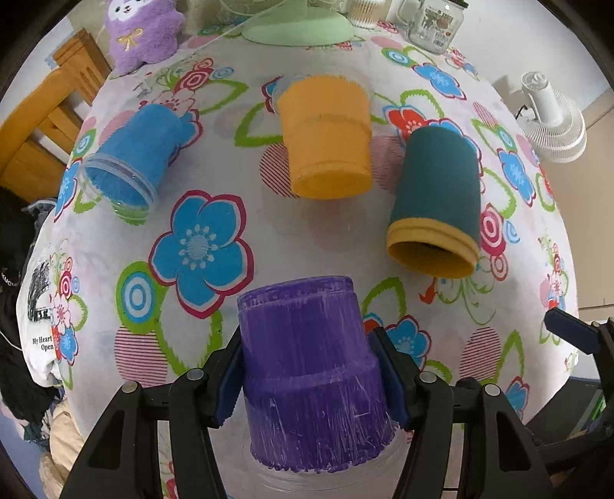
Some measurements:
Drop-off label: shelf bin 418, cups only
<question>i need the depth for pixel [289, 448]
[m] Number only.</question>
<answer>0.065</answer>
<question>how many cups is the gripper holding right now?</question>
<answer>Just one</answer>
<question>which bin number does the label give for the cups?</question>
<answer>The label says bin 418.</answer>
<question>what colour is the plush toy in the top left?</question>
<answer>The plush toy is purple.</answer>
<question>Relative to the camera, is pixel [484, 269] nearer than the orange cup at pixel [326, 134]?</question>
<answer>no</answer>
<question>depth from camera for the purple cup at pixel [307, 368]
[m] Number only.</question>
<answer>0.074</answer>
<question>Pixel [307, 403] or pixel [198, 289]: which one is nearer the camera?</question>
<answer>pixel [307, 403]</answer>
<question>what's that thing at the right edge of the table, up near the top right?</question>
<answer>It's a small white fan.</answer>
